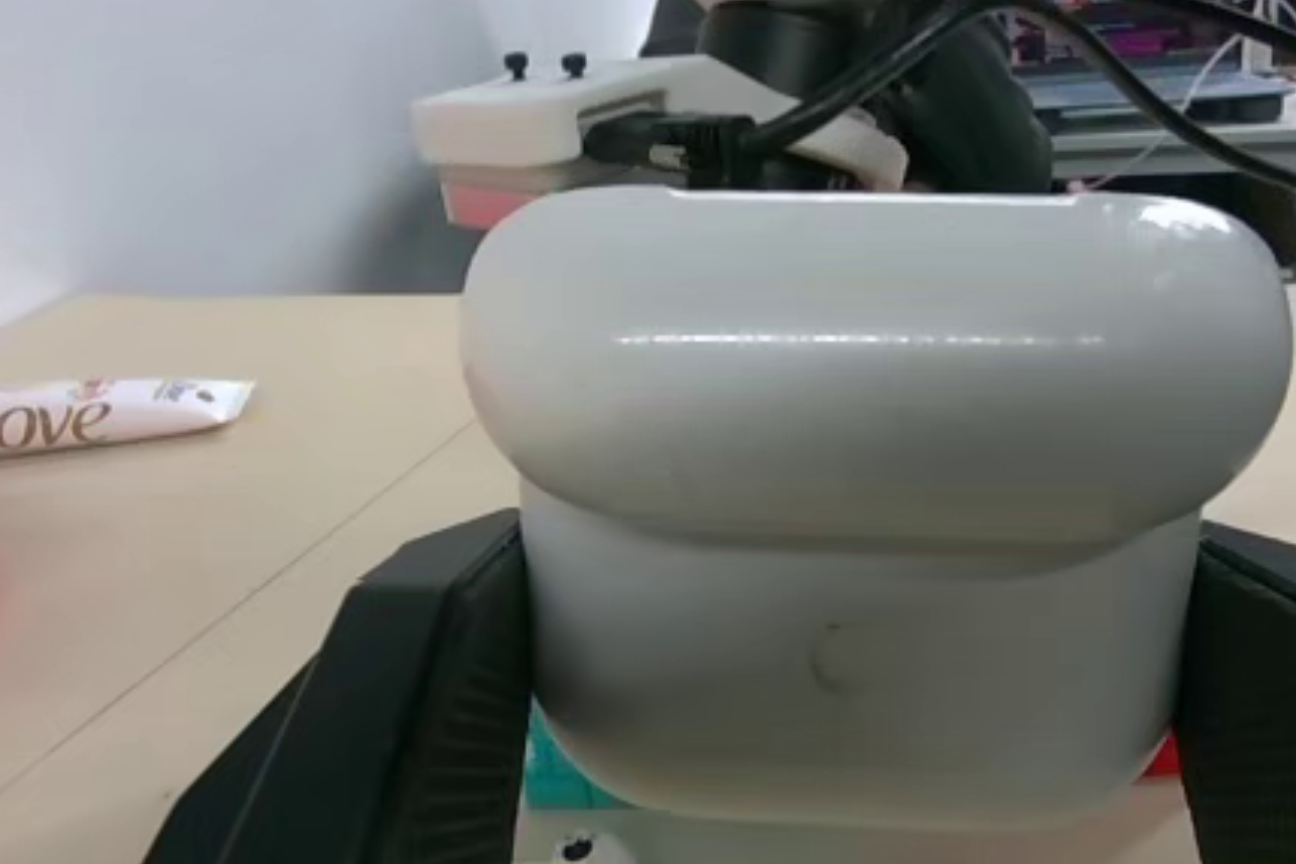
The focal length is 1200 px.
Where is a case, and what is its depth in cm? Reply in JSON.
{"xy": [874, 502], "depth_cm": 7.7}
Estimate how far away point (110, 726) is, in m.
0.393
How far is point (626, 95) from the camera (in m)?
0.255
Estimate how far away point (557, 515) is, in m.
0.085
